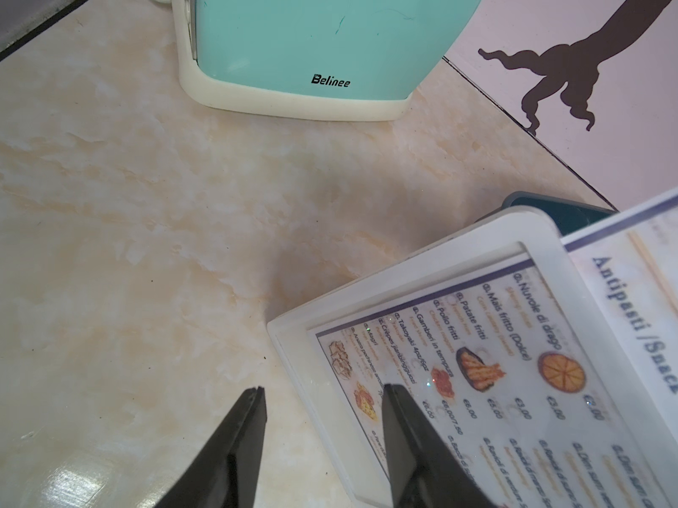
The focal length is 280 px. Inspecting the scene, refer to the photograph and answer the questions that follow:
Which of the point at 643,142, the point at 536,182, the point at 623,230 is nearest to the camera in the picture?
the point at 623,230

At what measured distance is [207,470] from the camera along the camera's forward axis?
60 mm

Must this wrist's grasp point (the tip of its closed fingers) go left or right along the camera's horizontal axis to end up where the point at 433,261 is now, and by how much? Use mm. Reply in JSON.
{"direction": "right", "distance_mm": 50}

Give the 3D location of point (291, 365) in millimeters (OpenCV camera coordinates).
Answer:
(-43, 92, 251)

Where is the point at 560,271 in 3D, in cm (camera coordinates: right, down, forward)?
(7.9, 0.6, 10.7)

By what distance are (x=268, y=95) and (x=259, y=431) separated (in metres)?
0.277

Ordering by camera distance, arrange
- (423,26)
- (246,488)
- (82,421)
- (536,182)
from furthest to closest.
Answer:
1. (536,182)
2. (423,26)
3. (82,421)
4. (246,488)

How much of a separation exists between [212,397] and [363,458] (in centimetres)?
12.6

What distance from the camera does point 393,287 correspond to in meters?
0.154

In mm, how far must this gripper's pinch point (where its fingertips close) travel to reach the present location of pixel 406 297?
73

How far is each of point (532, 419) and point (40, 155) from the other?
0.361 meters

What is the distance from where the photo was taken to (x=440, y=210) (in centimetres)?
39.0

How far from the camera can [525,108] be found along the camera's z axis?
0.553m

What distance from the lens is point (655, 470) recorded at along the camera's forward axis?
11.0cm

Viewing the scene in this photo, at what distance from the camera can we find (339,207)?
322mm

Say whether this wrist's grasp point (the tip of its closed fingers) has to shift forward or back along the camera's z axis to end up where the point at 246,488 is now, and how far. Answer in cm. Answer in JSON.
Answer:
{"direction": "back", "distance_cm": 1.8}

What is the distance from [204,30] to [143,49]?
109 mm

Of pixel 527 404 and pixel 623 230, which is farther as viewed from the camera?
pixel 527 404

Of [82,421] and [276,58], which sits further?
[276,58]

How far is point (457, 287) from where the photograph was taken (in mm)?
132

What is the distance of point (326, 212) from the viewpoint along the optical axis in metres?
0.313

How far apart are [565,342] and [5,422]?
31.4 centimetres

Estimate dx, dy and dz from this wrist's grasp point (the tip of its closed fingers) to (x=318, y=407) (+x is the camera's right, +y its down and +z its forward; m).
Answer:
(-0.011, 0.073, 0.146)

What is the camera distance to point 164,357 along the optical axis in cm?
21.8

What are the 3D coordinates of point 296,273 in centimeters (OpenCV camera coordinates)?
(-4.3, 1.8, 28.2)

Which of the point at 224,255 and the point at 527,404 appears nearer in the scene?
the point at 527,404
